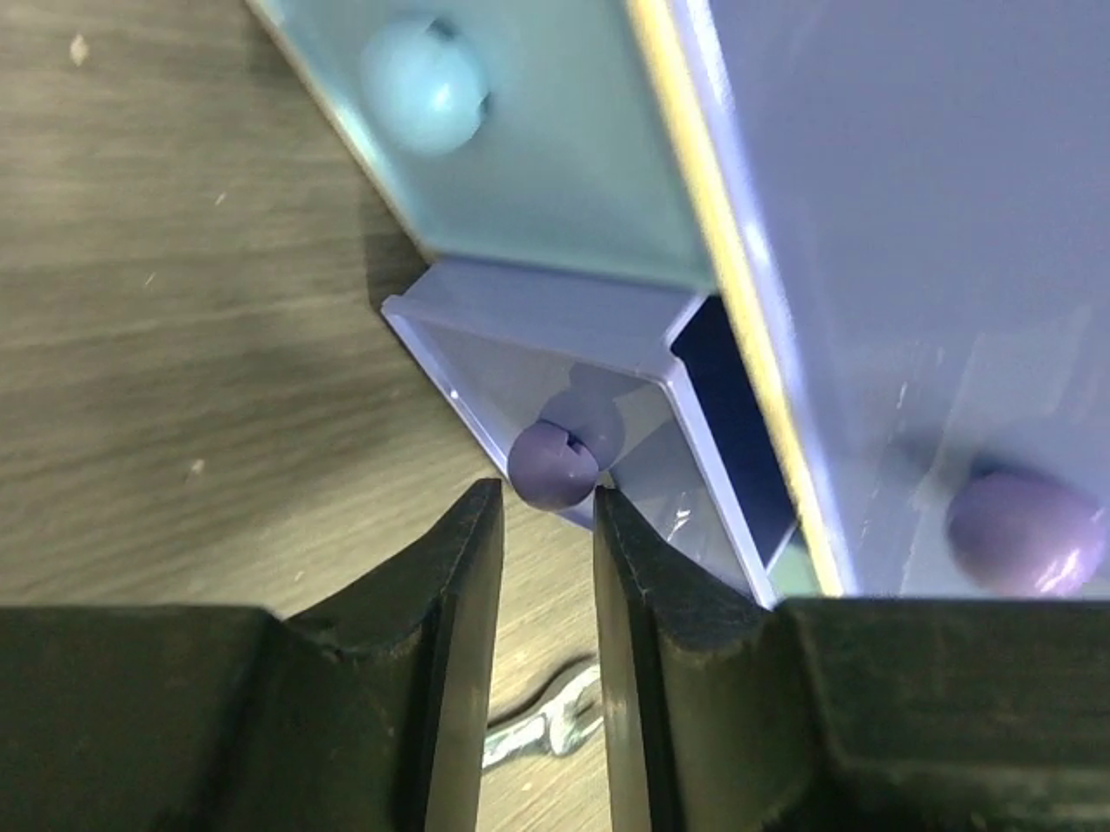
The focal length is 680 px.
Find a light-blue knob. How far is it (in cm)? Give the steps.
Position in the image: (422, 73)
Opposite edges: (376, 121), (470, 50)
Apparent size = √((470 − 376)² + (121 − 50)²) = 118 px
Actual size ≈ 1.7 cm
Depth = focal length × actual size / apparent size = 680 × 1.7 / 118 = 9.8 cm
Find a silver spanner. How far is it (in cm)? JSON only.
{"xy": [557, 727], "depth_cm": 23.3}
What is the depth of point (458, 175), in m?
0.122
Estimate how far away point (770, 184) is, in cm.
8.2
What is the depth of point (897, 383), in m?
0.097
